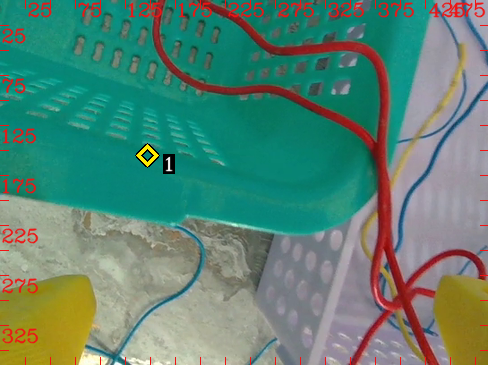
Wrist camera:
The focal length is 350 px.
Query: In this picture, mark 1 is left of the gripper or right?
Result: left
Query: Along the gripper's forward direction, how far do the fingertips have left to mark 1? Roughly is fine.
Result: 13 mm
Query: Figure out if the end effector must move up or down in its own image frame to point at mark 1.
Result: up
